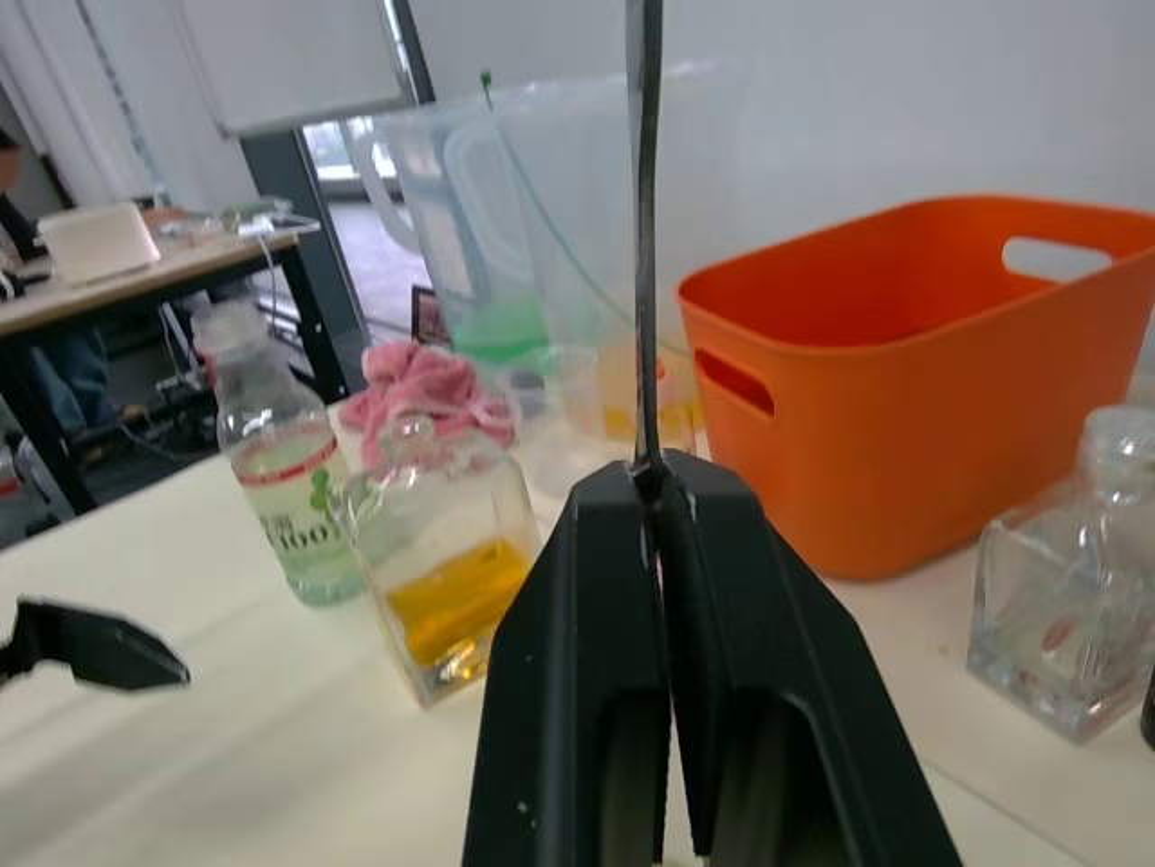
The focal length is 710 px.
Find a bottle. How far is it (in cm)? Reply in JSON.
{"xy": [275, 432], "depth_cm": 41.4}
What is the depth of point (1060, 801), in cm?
27.4
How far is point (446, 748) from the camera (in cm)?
34.7
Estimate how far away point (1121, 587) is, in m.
0.265
